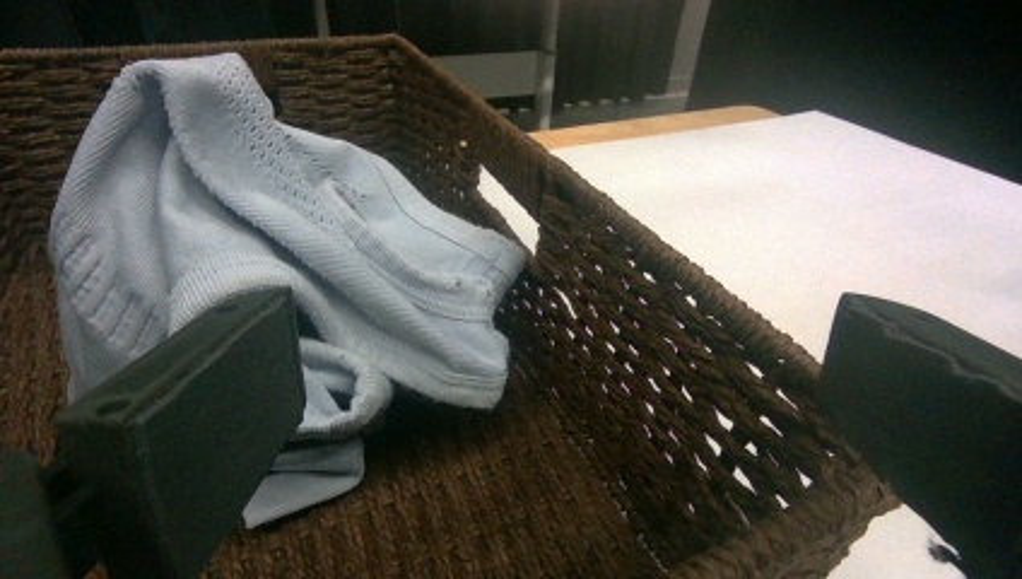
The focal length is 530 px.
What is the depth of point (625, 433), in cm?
19.7
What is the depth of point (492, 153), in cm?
24.8
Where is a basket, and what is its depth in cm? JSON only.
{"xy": [673, 363], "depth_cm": 16.2}
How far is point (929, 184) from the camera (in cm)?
50.3
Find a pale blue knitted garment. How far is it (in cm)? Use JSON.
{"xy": [278, 254], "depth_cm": 15.5}
